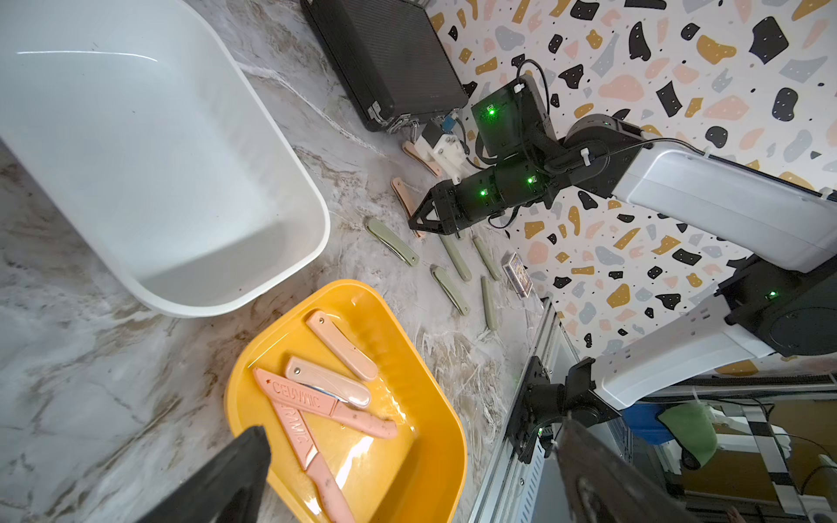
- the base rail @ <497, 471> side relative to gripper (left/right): Right
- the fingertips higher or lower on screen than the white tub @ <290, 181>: Lower
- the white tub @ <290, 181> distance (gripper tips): 10.3 in
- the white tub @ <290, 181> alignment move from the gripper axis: Left: 4.7 in, then up: 1.3 in
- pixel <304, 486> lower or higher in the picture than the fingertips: Lower
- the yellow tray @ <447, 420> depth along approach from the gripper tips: 6.3 in
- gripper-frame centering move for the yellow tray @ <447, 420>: Right: 1.5 in, then down: 7.8 in
